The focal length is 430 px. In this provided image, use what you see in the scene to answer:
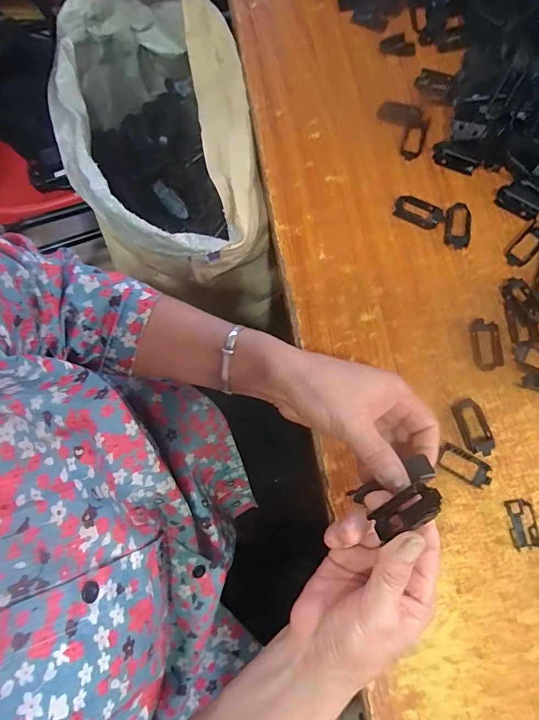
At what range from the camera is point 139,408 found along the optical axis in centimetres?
43.7

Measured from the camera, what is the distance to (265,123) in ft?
1.56

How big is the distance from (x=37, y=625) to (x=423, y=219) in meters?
0.45

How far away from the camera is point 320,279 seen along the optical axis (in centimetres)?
42.8

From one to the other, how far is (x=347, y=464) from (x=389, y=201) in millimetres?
274

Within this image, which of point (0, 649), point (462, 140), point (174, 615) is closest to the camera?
point (0, 649)

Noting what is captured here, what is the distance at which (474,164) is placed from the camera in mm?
452

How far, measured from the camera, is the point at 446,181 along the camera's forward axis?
0.46m

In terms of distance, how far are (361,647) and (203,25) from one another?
0.62m

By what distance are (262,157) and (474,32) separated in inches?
11.20

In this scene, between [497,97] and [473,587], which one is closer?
[473,587]

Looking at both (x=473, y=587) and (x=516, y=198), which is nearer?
(x=473, y=587)

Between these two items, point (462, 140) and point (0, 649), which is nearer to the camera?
point (0, 649)

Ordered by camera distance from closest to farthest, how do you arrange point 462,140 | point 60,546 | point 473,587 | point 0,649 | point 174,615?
point 0,649, point 60,546, point 473,587, point 174,615, point 462,140

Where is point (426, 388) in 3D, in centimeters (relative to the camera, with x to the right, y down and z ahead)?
(14.7, 2.6, 40.2)

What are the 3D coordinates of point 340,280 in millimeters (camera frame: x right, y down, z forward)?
(71, -80, 429)

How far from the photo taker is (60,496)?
256 mm

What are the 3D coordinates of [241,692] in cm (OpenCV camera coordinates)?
(-2.0, 23.4, 30.3)

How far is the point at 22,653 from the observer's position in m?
0.22

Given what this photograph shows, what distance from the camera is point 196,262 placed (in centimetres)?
44.2

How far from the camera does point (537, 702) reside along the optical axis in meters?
0.33

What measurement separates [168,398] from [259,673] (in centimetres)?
25.1

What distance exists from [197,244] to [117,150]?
0.32 meters
